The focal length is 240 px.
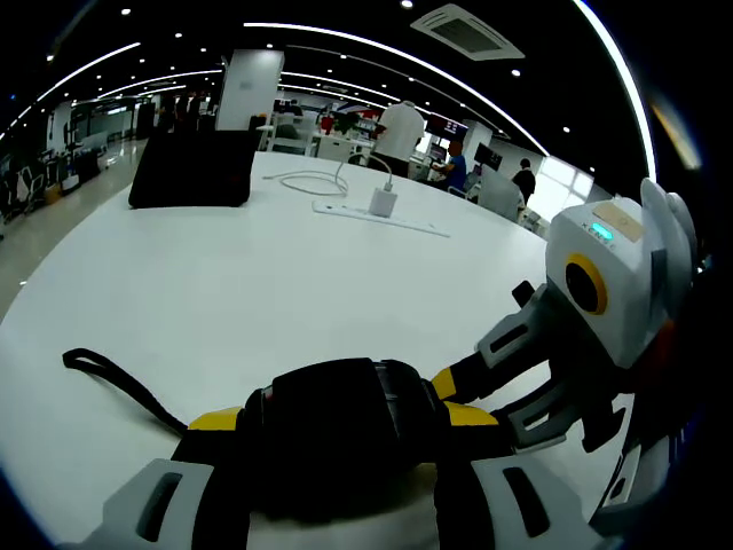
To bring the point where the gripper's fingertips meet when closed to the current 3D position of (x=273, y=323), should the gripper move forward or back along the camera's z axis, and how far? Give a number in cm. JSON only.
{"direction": "forward", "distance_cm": 7.7}

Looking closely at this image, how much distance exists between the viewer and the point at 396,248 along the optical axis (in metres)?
0.37

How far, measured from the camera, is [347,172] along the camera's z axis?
0.75 meters

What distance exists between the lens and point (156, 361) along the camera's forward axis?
0.427 ft

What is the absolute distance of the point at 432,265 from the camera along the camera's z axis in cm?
35.5

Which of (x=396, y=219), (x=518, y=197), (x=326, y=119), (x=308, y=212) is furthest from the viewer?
(x=326, y=119)

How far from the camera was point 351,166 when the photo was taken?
87.2 centimetres

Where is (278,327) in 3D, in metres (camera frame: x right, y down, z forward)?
(-0.060, 0.029, 0.192)

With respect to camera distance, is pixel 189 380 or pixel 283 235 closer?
pixel 189 380

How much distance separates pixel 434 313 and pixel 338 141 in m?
3.38

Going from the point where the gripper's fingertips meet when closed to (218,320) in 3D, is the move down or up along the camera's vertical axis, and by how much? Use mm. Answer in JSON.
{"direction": "up", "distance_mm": 35}

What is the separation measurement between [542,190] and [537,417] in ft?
21.62

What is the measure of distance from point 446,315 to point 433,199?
0.65 m

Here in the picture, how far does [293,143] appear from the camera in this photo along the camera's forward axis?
8.367ft

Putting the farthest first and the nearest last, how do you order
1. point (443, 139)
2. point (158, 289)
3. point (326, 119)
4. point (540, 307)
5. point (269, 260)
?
1. point (443, 139)
2. point (326, 119)
3. point (269, 260)
4. point (158, 289)
5. point (540, 307)

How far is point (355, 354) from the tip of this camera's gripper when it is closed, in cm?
7.5

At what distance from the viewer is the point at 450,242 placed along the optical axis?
46.6cm

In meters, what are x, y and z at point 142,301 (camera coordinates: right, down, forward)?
(-0.191, 0.010, 0.162)

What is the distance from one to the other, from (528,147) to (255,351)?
742.3 cm

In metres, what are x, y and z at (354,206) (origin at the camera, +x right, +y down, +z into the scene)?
(0.005, -0.169, 0.468)

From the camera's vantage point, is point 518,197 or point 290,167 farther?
point 518,197

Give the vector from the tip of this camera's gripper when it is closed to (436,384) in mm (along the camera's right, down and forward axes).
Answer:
(51, 2, 27)

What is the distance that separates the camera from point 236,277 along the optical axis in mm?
222

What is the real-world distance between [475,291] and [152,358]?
389mm

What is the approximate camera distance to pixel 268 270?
0.24 m

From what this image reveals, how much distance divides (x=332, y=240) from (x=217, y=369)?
23.5 cm
